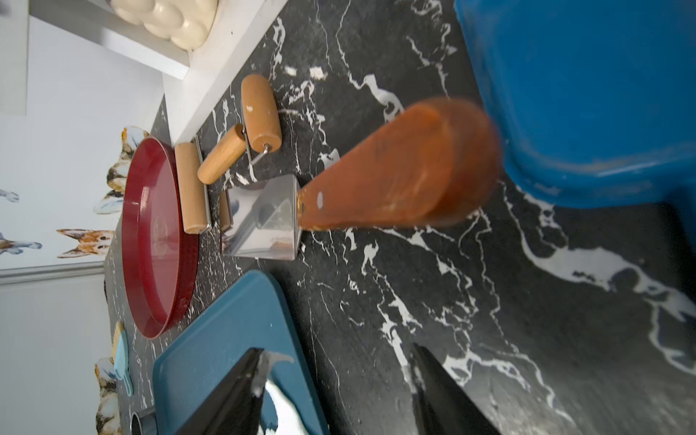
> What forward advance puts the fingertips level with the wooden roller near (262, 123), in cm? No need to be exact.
15 centimetres.
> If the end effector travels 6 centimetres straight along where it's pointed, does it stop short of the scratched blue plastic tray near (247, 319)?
Yes.
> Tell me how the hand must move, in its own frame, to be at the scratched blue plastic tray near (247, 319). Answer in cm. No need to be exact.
9 centimetres left; 11 centimetres down; 12 centimetres forward.
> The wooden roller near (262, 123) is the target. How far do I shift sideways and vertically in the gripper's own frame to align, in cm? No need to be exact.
6 centimetres left; 6 centimetres up.
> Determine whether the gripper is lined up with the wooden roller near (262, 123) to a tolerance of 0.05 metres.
No.
